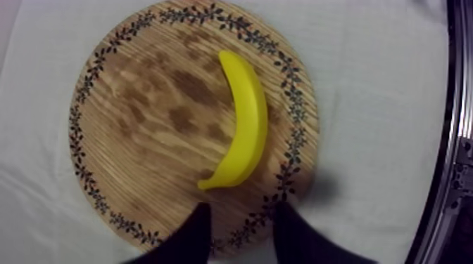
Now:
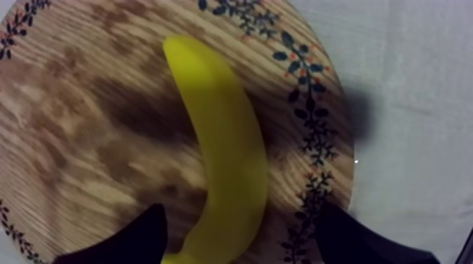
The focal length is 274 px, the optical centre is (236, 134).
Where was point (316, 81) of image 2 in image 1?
[296, 76]
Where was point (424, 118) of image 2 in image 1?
[367, 102]
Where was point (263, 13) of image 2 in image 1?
[270, 42]
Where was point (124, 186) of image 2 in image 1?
[182, 135]
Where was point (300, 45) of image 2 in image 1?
[288, 58]
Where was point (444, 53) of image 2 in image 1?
[381, 63]
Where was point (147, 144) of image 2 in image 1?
[201, 109]
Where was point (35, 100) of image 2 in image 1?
[130, 80]
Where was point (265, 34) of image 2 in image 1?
[270, 52]
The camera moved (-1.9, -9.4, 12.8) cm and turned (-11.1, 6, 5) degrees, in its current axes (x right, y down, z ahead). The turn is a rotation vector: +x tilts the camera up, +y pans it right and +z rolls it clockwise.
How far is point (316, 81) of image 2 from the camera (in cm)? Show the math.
Same point in image 1: (296, 76)
Lens distortion: small
With the camera's turn undone = (296, 76) rotated by (11.1, -6, -5) degrees = (261, 15)
Shift in y = 15 − 81 = -66 px
Pixels from centre = 15 − 134 = -119 px
Depth = (focal length × move down − pixels from centre × move ahead) / shift = (274 × (-9.4) − (-119) × 12.8) / (-66) = (-2575.6 − (-1523.2)) / (-66) = -1052.4 / (-66) = 15.9 cm
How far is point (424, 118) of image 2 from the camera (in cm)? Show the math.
Same point in image 1: (367, 102)
Lens distortion: too large to triangulate
Depth by eye ≈ 16.3 cm
